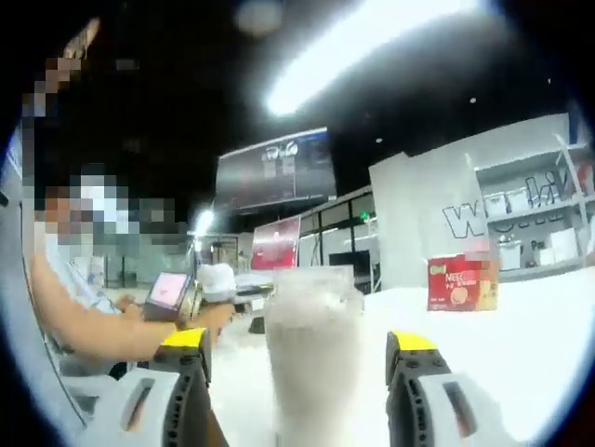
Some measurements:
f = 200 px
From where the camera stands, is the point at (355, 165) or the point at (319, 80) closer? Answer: point at (319, 80)
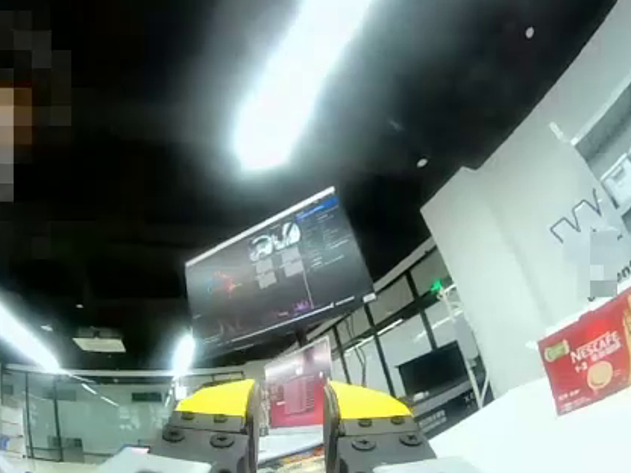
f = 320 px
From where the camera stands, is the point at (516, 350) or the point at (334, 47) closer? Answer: point at (334, 47)
